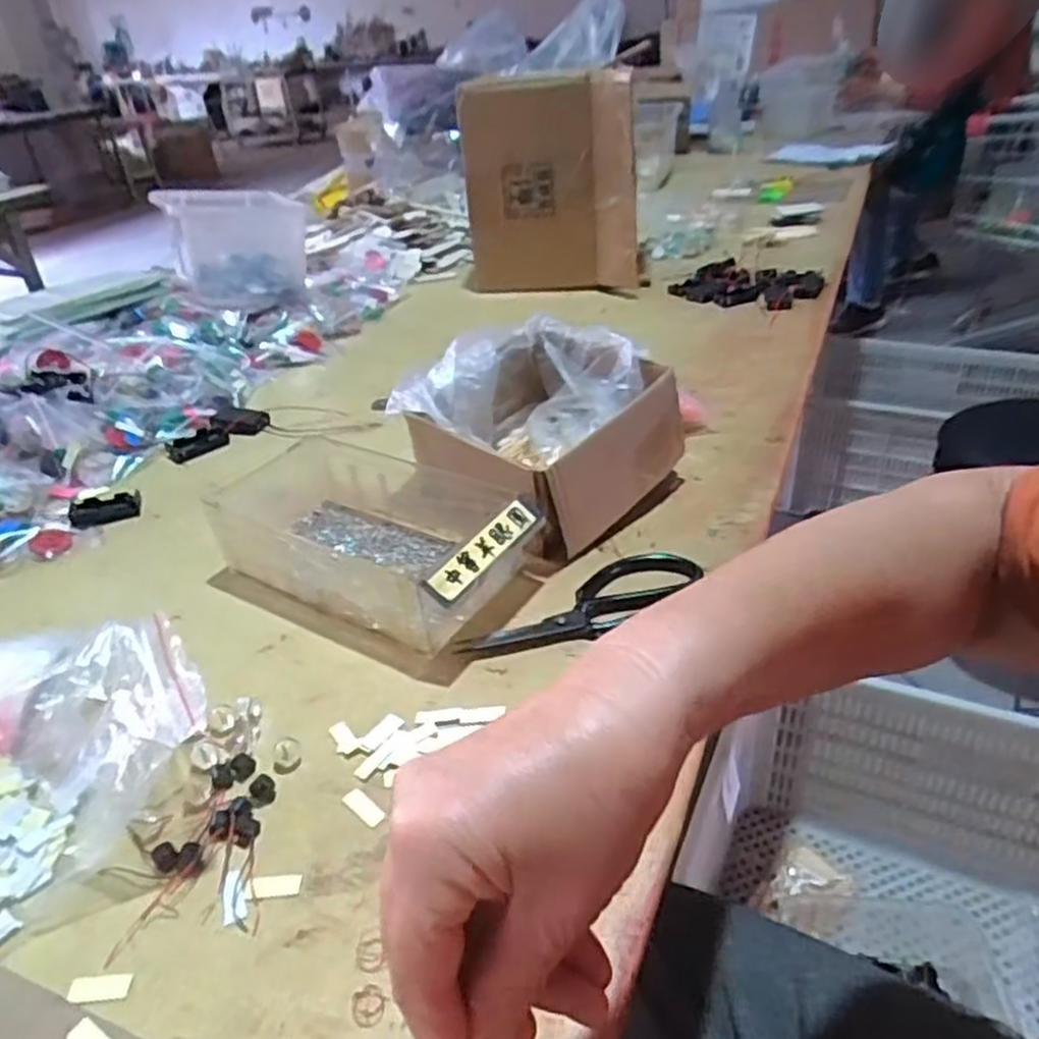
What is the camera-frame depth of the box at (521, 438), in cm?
67.0
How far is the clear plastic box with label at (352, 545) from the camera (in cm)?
59.9
